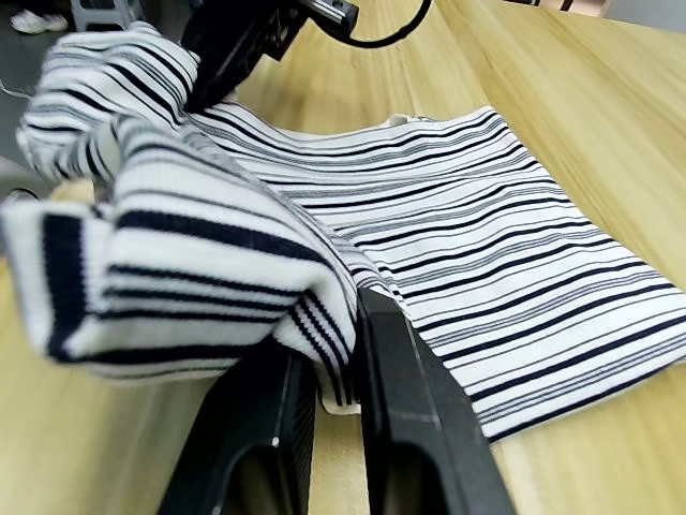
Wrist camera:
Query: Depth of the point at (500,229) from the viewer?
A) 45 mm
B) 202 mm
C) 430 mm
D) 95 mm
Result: B
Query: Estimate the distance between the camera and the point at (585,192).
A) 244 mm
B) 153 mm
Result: A
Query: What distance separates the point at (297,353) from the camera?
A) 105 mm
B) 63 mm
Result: B
